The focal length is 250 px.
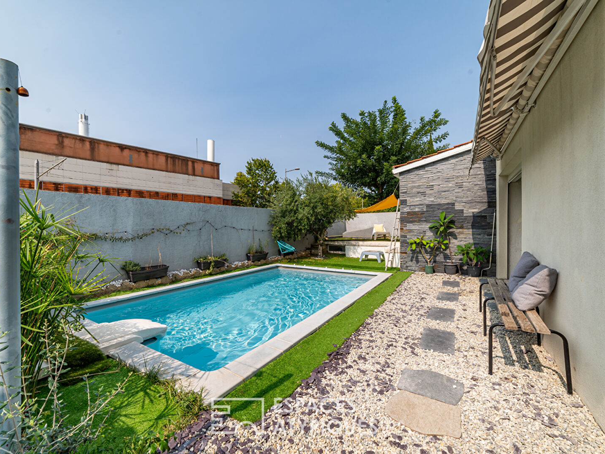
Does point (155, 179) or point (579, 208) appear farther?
point (155, 179)

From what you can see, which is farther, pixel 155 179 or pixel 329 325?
pixel 155 179

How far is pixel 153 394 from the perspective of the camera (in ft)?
8.73

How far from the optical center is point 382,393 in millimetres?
2760

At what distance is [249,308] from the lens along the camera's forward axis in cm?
687

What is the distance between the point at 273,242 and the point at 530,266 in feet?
36.7

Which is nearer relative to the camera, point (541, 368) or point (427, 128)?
point (541, 368)

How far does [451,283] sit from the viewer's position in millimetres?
7783

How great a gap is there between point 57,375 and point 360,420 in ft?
7.78

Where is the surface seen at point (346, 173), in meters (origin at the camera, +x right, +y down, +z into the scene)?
(4.38, -5.39, 25.67)

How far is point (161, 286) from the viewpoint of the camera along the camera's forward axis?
25.8 feet

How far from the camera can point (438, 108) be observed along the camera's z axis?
2396cm

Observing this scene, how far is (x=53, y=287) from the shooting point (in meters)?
2.20

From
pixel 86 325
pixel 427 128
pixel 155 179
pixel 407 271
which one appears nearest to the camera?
pixel 86 325

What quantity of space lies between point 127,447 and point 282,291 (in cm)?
664

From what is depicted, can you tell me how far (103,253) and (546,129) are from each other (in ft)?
33.2

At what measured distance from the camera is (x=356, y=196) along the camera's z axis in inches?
767

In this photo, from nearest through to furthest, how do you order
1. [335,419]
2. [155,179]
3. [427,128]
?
[335,419]
[155,179]
[427,128]

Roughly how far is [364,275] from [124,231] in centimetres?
849

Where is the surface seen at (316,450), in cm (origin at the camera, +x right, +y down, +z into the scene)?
(11, 178, 203)

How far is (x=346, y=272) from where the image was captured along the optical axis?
1029 centimetres

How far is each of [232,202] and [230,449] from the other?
23398mm

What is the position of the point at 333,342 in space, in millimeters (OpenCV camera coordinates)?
(478, 1780, 3932)
